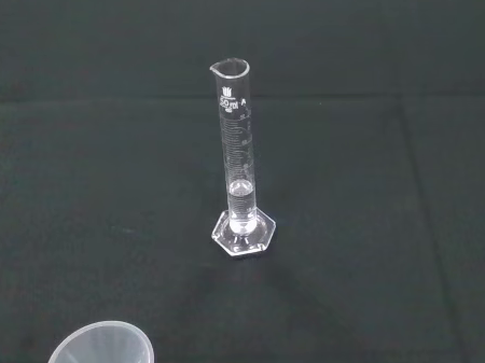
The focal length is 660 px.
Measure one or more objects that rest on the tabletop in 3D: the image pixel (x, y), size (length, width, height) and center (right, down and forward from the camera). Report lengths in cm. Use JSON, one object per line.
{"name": "glass graduated cylinder", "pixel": [235, 123], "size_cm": [2.6, 1.0, 16.7], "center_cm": [-0.1, -0.1, 58.3]}

